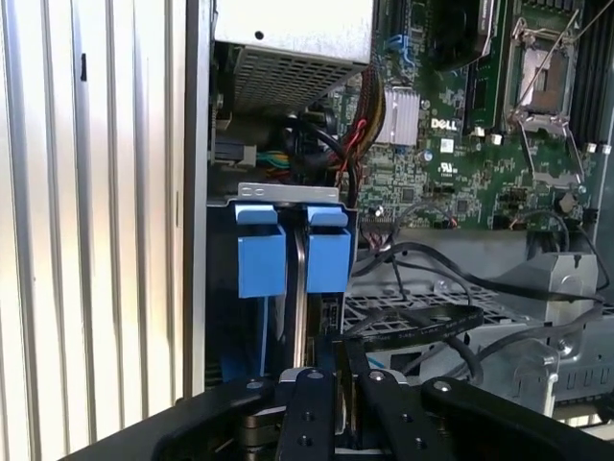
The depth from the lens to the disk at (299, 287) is 17.5 centimeters.
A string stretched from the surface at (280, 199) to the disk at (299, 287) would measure 4.3 centimeters.
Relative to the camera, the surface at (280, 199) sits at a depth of 15.9 centimeters.
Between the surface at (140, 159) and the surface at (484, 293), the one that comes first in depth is the surface at (140, 159).
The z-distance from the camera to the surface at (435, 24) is 30.5 centimeters.
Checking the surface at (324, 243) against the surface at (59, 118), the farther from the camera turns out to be the surface at (59, 118).
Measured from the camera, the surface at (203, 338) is 14.7 centimeters away.
